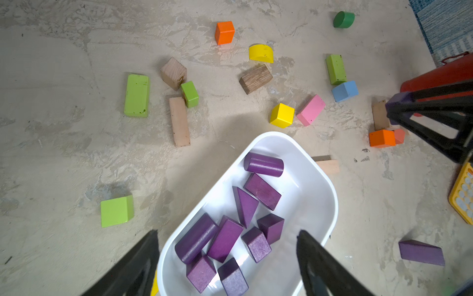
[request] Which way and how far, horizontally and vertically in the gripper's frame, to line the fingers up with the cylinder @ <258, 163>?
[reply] 4.7 cm to the right and 5.5 cm down
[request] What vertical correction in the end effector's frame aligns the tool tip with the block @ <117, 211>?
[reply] 7.5 cm down
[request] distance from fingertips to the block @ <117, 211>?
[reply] approximately 17.9 cm
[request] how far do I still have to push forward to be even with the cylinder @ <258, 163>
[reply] approximately 15.5 cm
